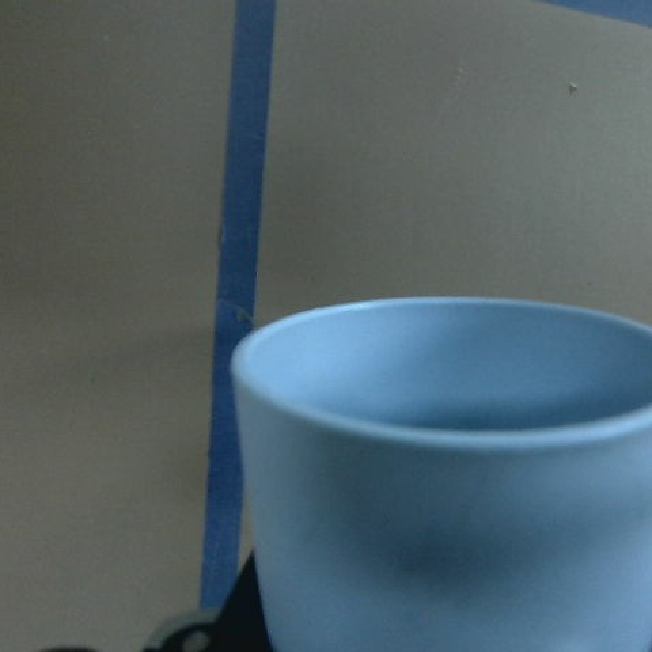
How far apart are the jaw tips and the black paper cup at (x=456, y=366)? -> I don't see the black paper cup anywhere in the frame.
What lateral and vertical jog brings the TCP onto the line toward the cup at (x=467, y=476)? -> right: 0.0 inches / up: 1.6 inches
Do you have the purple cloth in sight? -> nope
